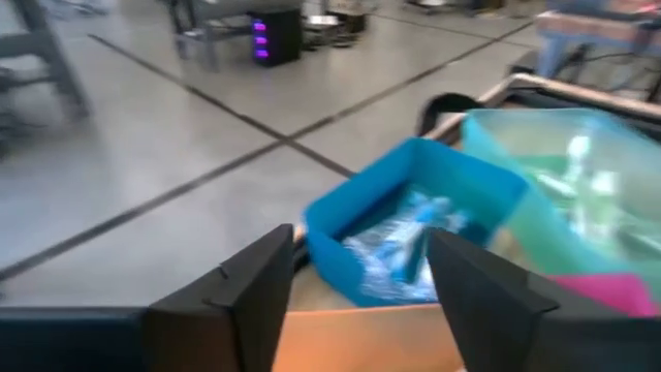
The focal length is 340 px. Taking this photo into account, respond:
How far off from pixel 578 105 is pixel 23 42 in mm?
3038

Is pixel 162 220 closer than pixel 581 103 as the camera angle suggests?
No

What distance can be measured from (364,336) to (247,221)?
1414 mm

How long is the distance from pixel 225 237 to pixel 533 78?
4.176 ft

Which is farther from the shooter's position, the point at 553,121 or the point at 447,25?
the point at 447,25

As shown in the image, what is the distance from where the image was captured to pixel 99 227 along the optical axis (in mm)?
1516

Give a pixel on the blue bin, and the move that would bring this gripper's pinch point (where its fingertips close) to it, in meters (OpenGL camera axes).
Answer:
[414, 223], offset (0.058, -0.010, -0.166)

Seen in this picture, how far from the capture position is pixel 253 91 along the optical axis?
9.399 ft

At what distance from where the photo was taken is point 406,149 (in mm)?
367

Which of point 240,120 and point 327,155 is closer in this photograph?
point 327,155

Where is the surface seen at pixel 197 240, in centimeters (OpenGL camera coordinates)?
(-59.3, -22.6, -146.7)

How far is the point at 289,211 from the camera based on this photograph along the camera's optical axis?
5.361 feet

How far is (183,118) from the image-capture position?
240.9 cm

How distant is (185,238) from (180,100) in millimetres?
1602

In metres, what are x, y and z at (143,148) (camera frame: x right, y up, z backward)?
(-1.186, 0.254, -2.080)

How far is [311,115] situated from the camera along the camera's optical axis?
99.08 inches

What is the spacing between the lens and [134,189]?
5.726ft

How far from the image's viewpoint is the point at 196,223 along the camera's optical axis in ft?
5.069
